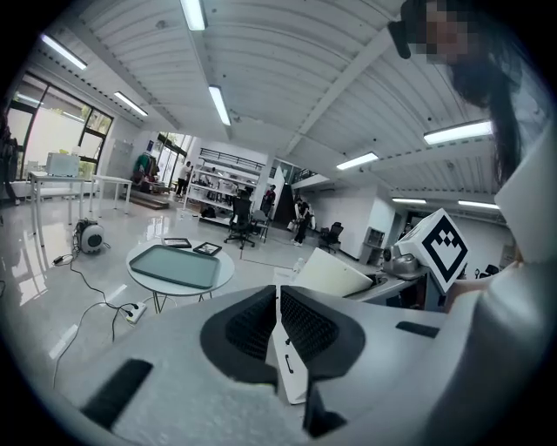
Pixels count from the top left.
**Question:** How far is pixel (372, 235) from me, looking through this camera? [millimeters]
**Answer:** 4001

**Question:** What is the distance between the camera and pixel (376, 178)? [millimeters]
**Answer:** 3439

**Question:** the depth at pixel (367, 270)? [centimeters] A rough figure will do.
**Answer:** 346

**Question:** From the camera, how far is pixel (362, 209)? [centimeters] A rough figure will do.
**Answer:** 424

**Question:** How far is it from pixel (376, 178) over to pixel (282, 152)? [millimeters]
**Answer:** 3105

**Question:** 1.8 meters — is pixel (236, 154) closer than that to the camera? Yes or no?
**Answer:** no

